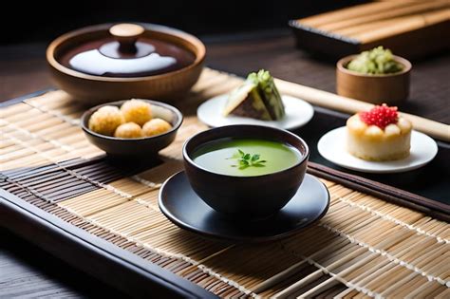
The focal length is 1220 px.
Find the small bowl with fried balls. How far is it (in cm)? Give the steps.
Pixel: (132, 127)
Edge pixels: (82, 128), (180, 124)
Apparent size = √((180 - 82)² + (128 - 124)²) = 98 px
True size ≈ 10.6 cm
Distance = focal length × true size / apparent size = 1220 × 10.6 / 98 = 132.0 cm
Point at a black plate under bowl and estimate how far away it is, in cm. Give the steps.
Pixel: (234, 227)
Edge pixels: (160, 208), (324, 214)
Apparent size = √((324 - 160)² + (214 - 208)²) = 164 px
True size ≈ 15.3 cm
Distance = focal length × true size / apparent size = 1220 × 15.3 / 164 = 113.8 cm
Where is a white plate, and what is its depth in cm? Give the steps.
Pixel: (350, 161)
Edge pixels: (319, 151), (434, 156)
Apparent size = √((434 - 319)² + (156 - 151)²) = 115 px
True size ≈ 12.3 cm
Distance = focal length × true size / apparent size = 1220 × 12.3 / 115 = 130.5 cm
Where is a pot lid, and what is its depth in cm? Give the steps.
Pixel: (126, 54)
Edge pixels: (62, 55), (192, 53)
Apparent size = √((192 - 62)² + (55 - 53)²) = 130 px
True size ≈ 15.6 cm
Distance = focal length × true size / apparent size = 1220 × 15.6 / 130 = 146.4 cm
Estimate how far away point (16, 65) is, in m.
1.73
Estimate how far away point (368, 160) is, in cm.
128.7
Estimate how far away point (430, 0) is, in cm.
182.6
